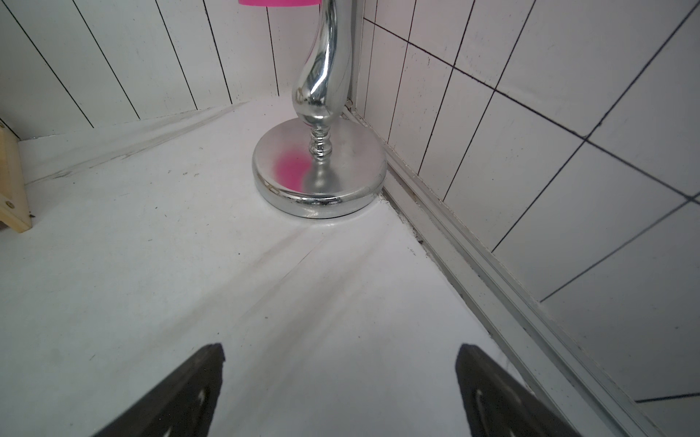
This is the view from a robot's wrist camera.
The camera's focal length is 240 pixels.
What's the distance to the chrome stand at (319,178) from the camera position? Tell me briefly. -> The depth of the chrome stand is 250 mm.
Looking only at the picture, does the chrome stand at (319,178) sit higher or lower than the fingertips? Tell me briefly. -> The chrome stand at (319,178) is higher in the picture.
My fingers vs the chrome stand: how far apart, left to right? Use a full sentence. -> To line the gripper up with the chrome stand, it needs to move 24 mm left.
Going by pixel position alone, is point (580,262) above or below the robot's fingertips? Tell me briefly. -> In the photo, point (580,262) is above the robot's fingertips.
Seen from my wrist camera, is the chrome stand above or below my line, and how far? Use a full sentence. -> The up/down move of the end effector in its own frame that lines it up with the chrome stand is 11 mm up.
